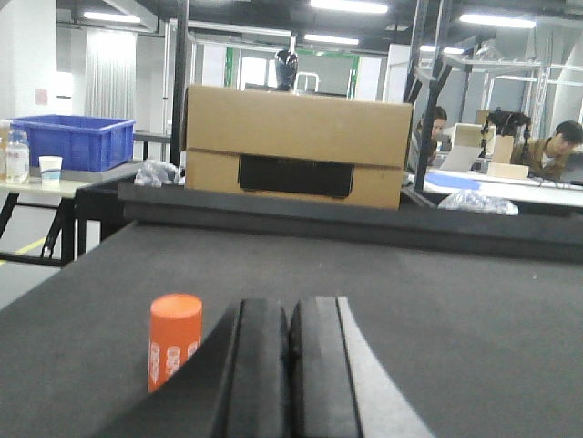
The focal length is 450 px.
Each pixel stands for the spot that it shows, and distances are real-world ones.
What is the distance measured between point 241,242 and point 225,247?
0.049m

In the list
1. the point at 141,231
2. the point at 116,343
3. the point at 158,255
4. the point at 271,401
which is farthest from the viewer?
the point at 141,231

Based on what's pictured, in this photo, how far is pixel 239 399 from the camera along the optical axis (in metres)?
0.076

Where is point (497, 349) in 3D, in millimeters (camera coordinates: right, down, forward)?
(258, 179, 550)

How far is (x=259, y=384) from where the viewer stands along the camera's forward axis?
7.9 cm

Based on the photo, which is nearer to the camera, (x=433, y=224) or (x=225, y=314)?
(x=225, y=314)

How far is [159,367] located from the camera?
15.68 inches

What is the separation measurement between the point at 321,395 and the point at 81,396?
397mm

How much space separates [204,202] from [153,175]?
1.968 ft

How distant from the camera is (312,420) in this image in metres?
0.072

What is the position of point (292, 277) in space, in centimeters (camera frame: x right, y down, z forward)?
(1.6, 12.3, 72.0)

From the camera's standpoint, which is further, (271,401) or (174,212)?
(174,212)

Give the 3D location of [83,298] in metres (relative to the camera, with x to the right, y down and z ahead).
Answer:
(-0.259, 0.127, 0.591)

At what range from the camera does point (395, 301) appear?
2.175 feet

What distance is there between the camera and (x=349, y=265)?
2.618 ft

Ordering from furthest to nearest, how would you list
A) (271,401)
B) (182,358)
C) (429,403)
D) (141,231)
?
(141,231), (429,403), (182,358), (271,401)

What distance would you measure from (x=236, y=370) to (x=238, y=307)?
0.073ft

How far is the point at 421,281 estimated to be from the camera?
75.7 cm

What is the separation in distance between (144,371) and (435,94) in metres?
1.499

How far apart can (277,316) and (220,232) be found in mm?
842

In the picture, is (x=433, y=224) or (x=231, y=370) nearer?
(x=231, y=370)

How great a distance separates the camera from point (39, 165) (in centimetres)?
151.1

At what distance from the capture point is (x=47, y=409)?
1.249 ft
